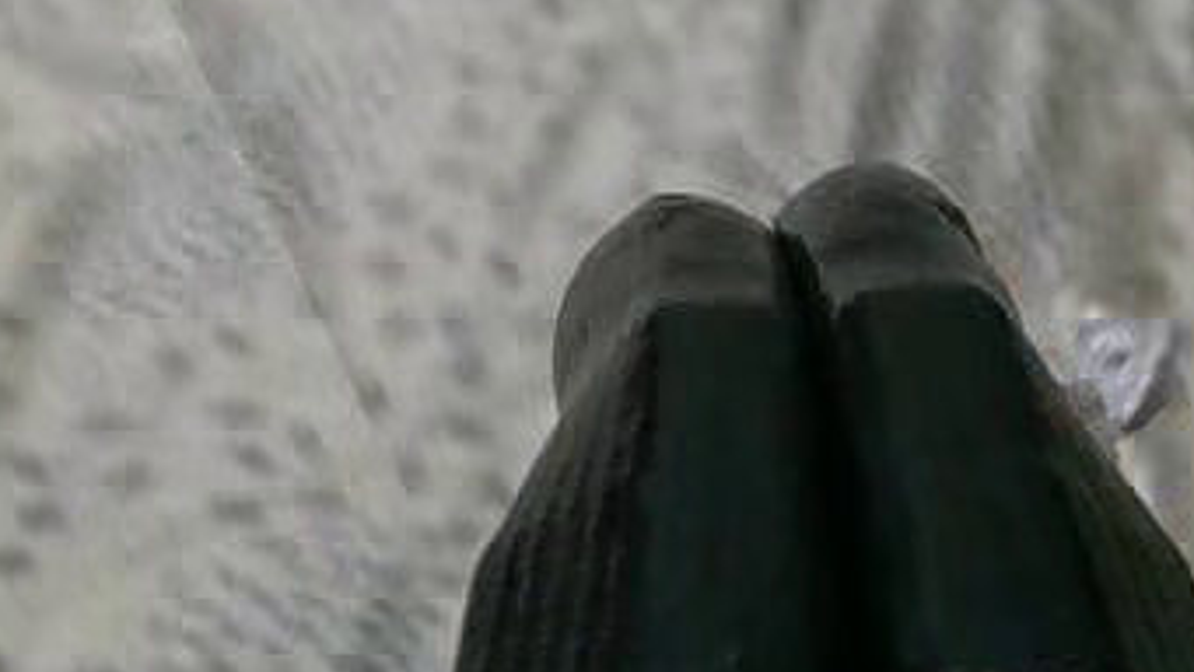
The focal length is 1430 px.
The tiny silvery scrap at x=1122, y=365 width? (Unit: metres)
Approximately 0.019 m.
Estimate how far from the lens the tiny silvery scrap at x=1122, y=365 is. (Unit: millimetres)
Approximately 266 mm.
